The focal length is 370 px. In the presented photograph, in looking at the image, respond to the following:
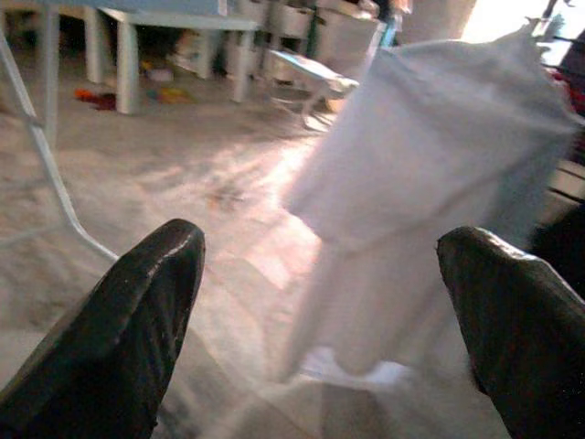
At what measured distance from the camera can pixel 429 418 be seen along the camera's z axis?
80.9 cm

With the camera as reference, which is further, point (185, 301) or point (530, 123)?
point (530, 123)

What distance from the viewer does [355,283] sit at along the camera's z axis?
0.62m

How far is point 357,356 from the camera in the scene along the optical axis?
751 mm

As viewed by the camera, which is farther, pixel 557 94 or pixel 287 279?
pixel 287 279

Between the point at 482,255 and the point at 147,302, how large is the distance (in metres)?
0.07

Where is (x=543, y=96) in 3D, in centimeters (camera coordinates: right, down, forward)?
(33.1, -15.9, 48.9)

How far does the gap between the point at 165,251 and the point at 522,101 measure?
0.55 metres

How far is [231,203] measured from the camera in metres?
1.27

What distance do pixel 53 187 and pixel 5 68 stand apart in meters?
0.26

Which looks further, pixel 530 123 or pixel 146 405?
pixel 530 123

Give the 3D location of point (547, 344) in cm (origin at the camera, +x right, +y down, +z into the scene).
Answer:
(4.3, 2.2, 6.3)

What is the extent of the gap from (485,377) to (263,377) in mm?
817

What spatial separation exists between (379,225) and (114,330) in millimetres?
501

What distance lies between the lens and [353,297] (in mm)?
646

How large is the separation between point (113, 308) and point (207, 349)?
85.7cm

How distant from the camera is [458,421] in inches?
32.04

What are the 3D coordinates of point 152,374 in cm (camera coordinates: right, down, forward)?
(-2.7, 3.0, 6.9)

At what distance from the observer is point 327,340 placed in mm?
744

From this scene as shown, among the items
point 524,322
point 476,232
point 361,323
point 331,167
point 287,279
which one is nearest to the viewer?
point 524,322

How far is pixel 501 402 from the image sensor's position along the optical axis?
0.07m

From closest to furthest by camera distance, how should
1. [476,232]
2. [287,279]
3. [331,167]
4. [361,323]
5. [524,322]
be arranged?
[524,322], [476,232], [331,167], [361,323], [287,279]

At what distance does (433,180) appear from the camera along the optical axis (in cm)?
51.0
